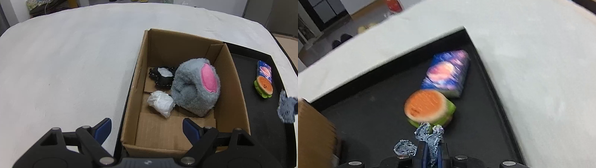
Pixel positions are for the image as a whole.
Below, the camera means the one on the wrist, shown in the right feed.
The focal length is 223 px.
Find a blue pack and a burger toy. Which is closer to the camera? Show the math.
Blue pack: pixel (448, 72), depth: about 26.7 cm
Burger toy: pixel (429, 108), depth: about 23.3 cm
Depths: 23.3 < 26.7
Closer to the camera: burger toy
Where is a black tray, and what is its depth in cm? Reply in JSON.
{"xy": [374, 105], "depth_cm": 32.2}
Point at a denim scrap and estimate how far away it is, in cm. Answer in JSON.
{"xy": [431, 145], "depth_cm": 13.6}
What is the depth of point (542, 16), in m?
0.30
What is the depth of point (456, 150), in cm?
21.6
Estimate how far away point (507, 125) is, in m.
0.18
